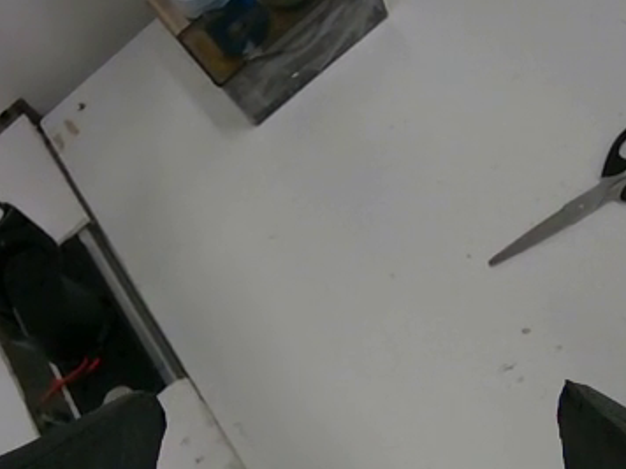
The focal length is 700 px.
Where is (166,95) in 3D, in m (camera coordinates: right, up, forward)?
(-0.139, 0.131, 0.699)

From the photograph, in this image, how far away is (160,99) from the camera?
2.298 ft

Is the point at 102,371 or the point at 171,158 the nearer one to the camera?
the point at 102,371

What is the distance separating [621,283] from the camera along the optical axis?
1.382 feet

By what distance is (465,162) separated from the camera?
0.516 metres

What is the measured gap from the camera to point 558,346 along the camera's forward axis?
42.0cm

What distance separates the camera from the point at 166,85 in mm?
707

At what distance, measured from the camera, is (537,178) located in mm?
483

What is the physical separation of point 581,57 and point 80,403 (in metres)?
0.471

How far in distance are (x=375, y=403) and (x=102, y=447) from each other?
353 millimetres

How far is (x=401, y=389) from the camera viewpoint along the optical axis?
17.80 inches

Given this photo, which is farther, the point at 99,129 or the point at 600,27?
the point at 99,129

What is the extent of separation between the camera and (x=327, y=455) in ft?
1.483

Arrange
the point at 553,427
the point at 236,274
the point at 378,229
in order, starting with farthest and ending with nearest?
the point at 236,274 → the point at 378,229 → the point at 553,427

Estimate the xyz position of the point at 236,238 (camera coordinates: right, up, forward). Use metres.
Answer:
(-0.061, -0.004, 0.577)

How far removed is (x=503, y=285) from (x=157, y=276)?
29.1cm

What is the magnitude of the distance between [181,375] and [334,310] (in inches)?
5.26

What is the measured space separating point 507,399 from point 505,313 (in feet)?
0.192

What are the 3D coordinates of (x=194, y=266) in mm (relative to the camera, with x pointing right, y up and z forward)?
(-96, -27, 582)

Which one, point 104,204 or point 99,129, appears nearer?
point 104,204

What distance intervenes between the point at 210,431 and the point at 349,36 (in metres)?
0.346

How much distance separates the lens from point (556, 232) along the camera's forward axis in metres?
0.457

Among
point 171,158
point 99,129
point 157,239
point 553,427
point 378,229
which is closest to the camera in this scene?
point 553,427
